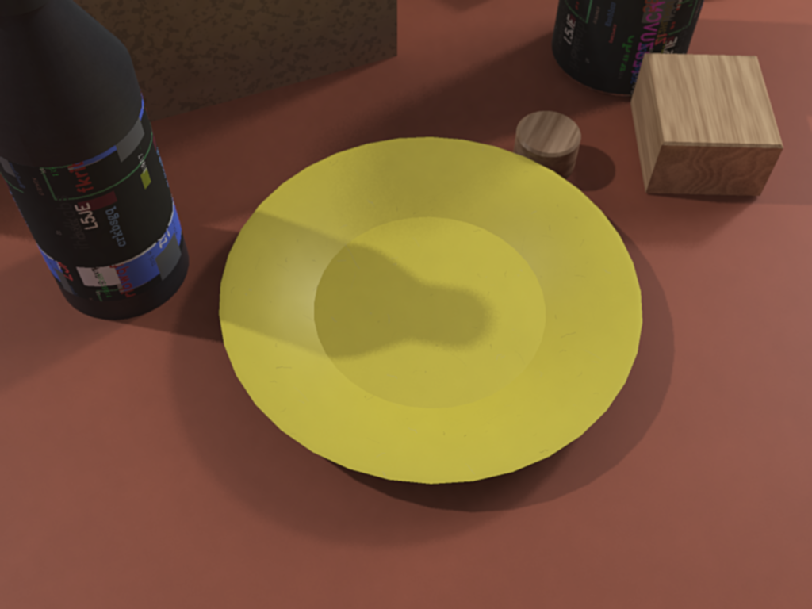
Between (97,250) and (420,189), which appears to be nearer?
(97,250)

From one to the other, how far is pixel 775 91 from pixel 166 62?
0.33 m

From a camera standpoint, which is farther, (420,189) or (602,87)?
(602,87)

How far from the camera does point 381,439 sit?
369mm

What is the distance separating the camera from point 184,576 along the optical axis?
34.9 cm

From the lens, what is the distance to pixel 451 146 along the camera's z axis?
0.46 meters

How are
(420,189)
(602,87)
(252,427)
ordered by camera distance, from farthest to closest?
(602,87) → (420,189) → (252,427)

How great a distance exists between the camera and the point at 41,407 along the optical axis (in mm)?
390

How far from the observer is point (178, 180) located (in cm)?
46.4

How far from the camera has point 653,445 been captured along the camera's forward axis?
0.38 metres

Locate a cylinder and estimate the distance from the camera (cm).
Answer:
(549, 141), 45.1 cm

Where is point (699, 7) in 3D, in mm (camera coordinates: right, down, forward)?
(150, -151, 469)

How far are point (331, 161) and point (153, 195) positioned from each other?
10.1cm

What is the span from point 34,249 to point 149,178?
0.341ft

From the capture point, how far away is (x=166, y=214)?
0.39 m

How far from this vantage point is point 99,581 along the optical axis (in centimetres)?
34.8

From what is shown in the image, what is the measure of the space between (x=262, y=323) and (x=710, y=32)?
321 millimetres

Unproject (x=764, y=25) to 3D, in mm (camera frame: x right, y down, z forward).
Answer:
(209, -163, 538)
